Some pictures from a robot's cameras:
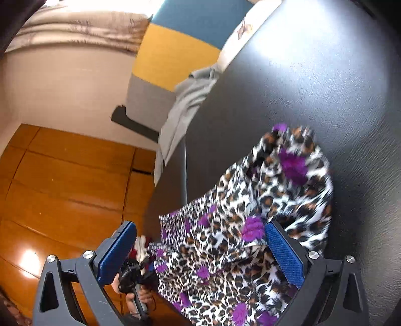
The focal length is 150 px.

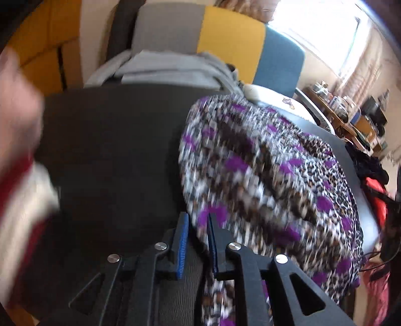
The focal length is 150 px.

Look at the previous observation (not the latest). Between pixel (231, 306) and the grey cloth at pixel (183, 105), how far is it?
77.6 cm
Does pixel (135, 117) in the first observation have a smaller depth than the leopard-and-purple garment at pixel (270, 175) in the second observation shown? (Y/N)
N
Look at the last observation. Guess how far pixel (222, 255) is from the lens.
7.4 cm
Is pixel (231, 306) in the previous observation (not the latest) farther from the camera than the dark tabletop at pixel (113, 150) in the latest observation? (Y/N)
N
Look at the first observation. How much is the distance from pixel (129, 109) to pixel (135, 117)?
8.2 cm
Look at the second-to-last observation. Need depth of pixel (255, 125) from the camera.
18.0 cm
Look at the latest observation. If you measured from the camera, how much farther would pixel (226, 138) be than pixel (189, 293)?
9.8 cm
